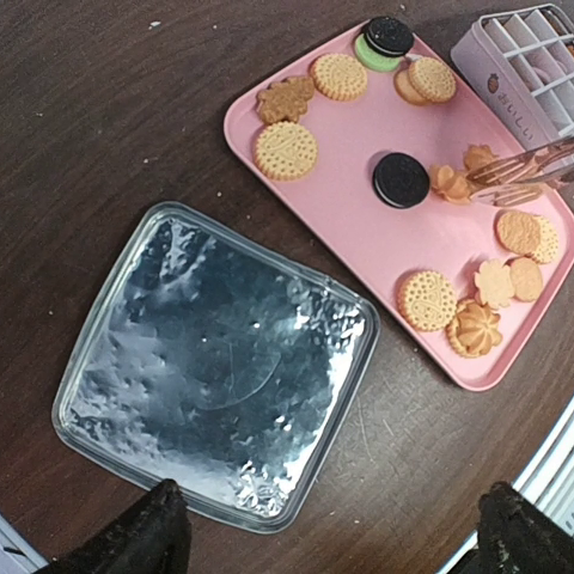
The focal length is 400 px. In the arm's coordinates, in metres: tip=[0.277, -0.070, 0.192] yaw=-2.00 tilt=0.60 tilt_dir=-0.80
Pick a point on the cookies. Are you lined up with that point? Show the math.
Cookies: at (287, 150)
Going straight down, the gripper lands at: (270, 409)
Error right in the picture ≈ 0.006 m
Error up in the picture ≈ 0.185 m
Picture right, in the arm's axes = (cos(yaw), sin(yaw)) = (cos(-2.00), sin(-2.00)) = (-0.416, -0.909)
Picture up, in the arm's axes = (-sin(yaw), cos(yaw)) = (0.909, -0.416)
Move = error right × picture right + error up × picture up = 0.006 × (-0.416, -0.909) + 0.185 × (0.909, -0.416) = (0.166, -0.082) m
Target = tip + move = (0.277, -0.070) + (0.166, -0.082) = (0.443, -0.152) m
Distance to move = √(0.166² + (-0.082)²) = 0.185 m
Lined up (within 0.02 m)? 0.185 ≥ 0.02, so no
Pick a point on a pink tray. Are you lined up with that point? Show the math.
Pink tray: at (337, 191)
Going straight down, the gripper lands at: (270, 409)
Error right in the picture ≈ 0.048 m
Error up in the picture ≈ 0.160 m
Picture right, in the arm's axes = (cos(yaw), sin(yaw)) = (cos(-2.00), sin(-2.00)) = (-0.416, -0.909)
Picture up, in the arm's axes = (-sin(yaw), cos(yaw)) = (0.909, -0.416)
Move = error right × picture right + error up × picture up = 0.048 × (-0.416, -0.909) + 0.160 × (0.909, -0.416) = (0.125, -0.110) m
Target = tip + move = (0.277, -0.070) + (0.125, -0.110) = (0.402, -0.180) m
Distance to move = √(0.125² + (-0.110)²) = 0.167 m
Lined up (within 0.02 m)? 0.167 ≥ 0.02, so no
